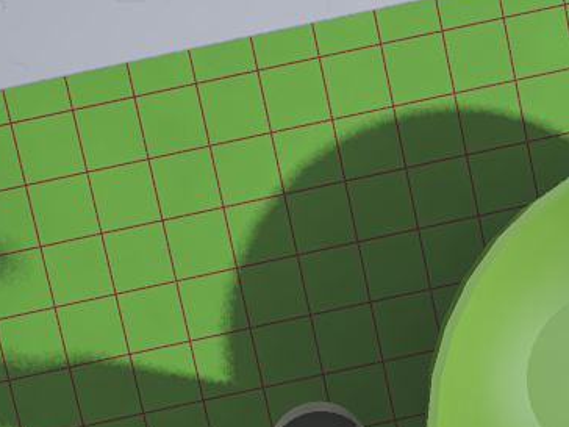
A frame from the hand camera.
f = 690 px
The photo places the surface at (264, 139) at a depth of 288 mm.
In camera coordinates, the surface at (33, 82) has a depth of 289 mm.
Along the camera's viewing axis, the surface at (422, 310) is 287 mm out.
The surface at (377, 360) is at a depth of 287 mm.
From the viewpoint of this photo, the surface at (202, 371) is 287 mm away.
